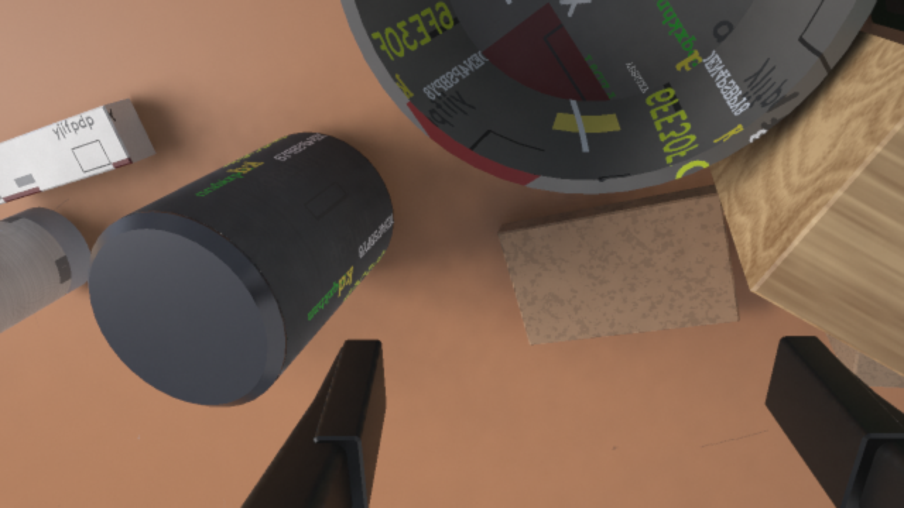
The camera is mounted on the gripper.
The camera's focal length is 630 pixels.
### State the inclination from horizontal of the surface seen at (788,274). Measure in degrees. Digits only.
0

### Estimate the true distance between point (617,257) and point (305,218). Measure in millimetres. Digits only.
127

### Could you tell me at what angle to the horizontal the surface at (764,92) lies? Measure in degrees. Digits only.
82

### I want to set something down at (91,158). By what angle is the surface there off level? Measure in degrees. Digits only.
0

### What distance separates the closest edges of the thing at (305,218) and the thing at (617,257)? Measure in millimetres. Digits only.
50

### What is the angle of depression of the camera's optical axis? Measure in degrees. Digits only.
61

